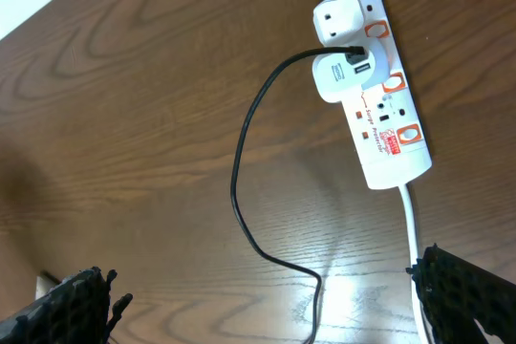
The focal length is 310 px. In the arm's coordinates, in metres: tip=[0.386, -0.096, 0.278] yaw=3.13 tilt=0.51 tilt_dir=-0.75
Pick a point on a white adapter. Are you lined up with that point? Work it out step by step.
White adapter: pixel (361, 81)
Spot straight below the gripper: (347, 178)
Error right in the picture ≈ 0.016 m
Error up in the picture ≈ 0.099 m
Picture right, in the arm's axes = (cos(yaw), sin(yaw)) = (cos(3.13), sin(3.13)) = (-1.000, 0.012)
Picture up, in the arm's axes = (-sin(yaw), cos(yaw)) = (-0.012, -1.000)
Move = error right × picture right + error up × picture up = 0.016 × (-1.000, 0.012) + 0.099 × (-0.012, -1.000) = (-0.017, -0.099) m
Target = tip + move = (0.386, -0.096) + (-0.017, -0.099) = (0.369, -0.195) m
Distance to move = √((-0.017)² + (-0.099)²) = 0.100 m
Lined up (within 0.02 m)? 0.100 ≥ 0.02, so no
